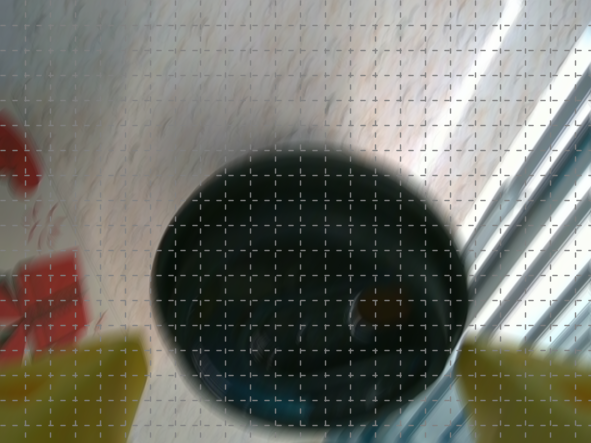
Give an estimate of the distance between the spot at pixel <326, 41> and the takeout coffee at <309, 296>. 13.5 centimetres
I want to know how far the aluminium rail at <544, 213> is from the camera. 20.4 centimetres
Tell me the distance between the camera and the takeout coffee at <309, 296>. 8.7 centimetres
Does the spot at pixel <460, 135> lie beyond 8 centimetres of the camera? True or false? true
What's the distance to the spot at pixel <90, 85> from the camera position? 18.6 centimetres
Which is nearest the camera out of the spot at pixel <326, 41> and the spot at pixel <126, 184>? the spot at pixel <326, 41>
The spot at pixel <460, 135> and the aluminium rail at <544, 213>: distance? 7.2 centimetres
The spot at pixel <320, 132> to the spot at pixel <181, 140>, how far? 7.6 centimetres
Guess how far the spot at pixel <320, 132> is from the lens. 19.0 centimetres
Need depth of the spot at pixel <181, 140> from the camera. 19.5 centimetres
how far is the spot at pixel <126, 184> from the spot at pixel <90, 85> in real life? 5.5 centimetres
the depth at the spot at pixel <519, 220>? 21.3 centimetres
